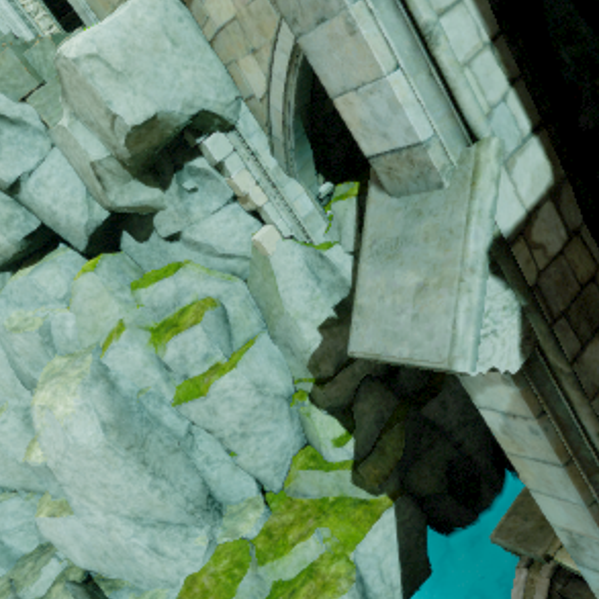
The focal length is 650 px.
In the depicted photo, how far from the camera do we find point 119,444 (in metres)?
13.5

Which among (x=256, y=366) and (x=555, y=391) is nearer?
(x=555, y=391)

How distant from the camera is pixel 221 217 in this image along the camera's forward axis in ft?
46.9

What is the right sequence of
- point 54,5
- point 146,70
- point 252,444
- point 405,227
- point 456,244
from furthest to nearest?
point 54,5 > point 252,444 > point 146,70 > point 405,227 > point 456,244

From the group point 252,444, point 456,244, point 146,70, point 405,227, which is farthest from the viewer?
point 252,444

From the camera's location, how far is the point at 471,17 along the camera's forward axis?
3.24 metres

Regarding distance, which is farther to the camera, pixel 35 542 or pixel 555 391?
pixel 35 542

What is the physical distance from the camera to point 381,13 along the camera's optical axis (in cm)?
310

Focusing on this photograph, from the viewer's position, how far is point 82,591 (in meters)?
13.7

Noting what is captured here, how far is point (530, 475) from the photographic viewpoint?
14.1 feet

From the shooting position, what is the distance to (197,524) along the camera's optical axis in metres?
14.5

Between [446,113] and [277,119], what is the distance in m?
9.81

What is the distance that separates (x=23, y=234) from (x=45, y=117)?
2.71 m

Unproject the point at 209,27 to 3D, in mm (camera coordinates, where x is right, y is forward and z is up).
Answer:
(-1642, 12455, 4916)

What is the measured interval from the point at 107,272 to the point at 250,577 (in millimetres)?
7489

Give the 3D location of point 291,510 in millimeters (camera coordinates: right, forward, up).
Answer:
(-194, 15030, -4995)

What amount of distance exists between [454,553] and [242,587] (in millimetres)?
5465

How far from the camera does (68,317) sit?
15.3 m

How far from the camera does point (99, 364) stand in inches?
574

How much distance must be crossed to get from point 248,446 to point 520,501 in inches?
309

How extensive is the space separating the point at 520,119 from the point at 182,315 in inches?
477

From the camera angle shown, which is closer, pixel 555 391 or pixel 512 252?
pixel 512 252

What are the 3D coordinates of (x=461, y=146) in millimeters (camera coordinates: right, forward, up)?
(813, 3347, 756)
